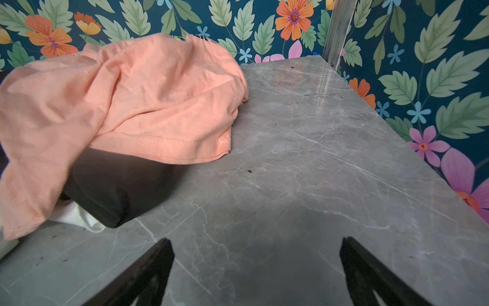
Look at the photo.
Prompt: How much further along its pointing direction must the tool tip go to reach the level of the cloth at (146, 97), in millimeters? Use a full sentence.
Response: Moving straight along its axis, the tool tip reaches the level of the cloth at (146, 97) after 131 millimeters.

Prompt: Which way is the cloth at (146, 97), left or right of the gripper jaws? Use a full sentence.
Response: Relative to the gripper, the cloth at (146, 97) is on the left.

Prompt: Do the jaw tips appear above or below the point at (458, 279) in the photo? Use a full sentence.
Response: The jaw tips appear above the point at (458, 279) in the photo.

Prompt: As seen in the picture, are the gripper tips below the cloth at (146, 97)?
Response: Yes.

